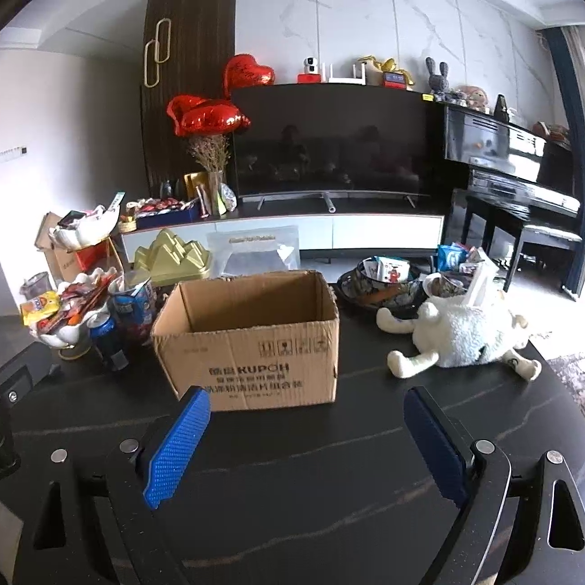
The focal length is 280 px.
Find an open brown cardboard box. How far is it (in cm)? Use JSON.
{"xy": [249, 338], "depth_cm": 31.1}
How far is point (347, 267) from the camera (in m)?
1.678
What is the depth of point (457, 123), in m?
1.211
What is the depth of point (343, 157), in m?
1.496
